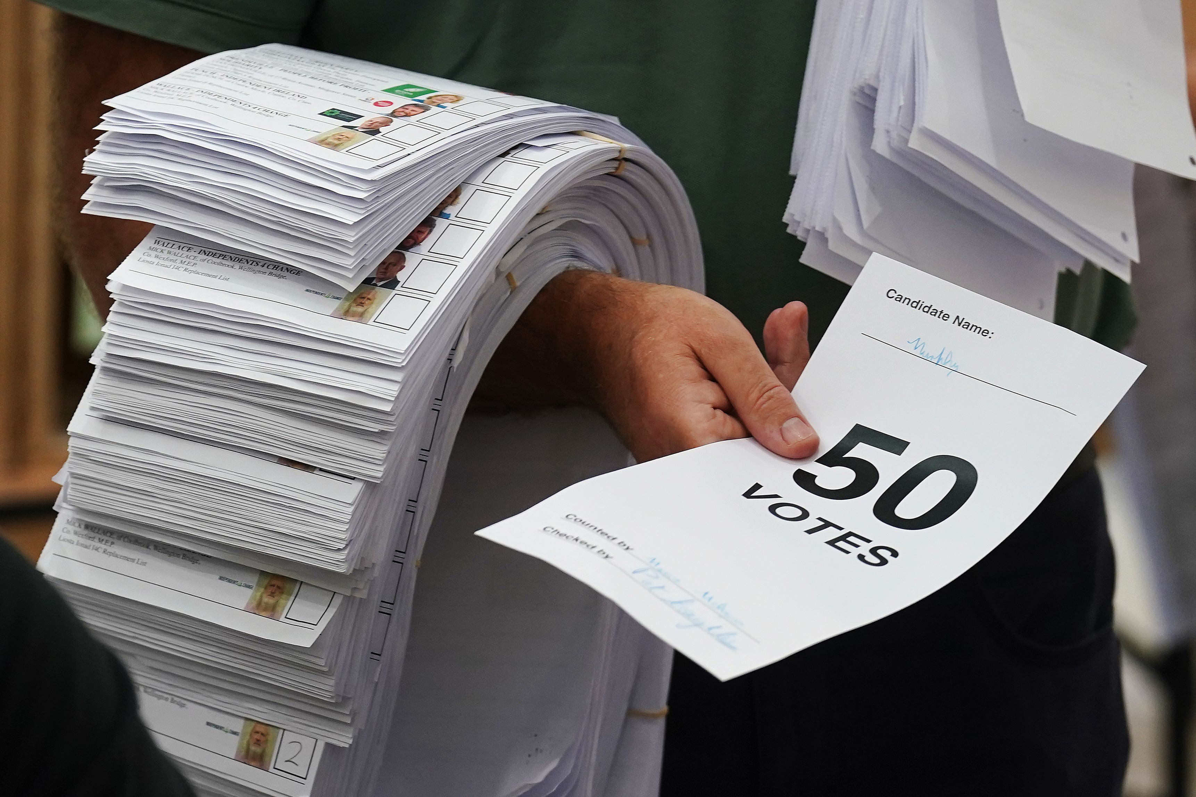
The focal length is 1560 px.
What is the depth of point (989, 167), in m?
0.751
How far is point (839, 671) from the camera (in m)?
0.871
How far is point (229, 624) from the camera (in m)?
0.625
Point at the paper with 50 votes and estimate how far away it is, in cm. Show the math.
Pixel: (865, 494)
Endpoints: (606, 594), (1109, 350)
Size in the image = sqrt((1109 - 606)**2 + (594 - 350)**2) = 559 px
Physical size ~ 22.0 cm
Distance = focal length * physical size / size in the image = 1560 * 22.0 / 559 = 61.4 cm
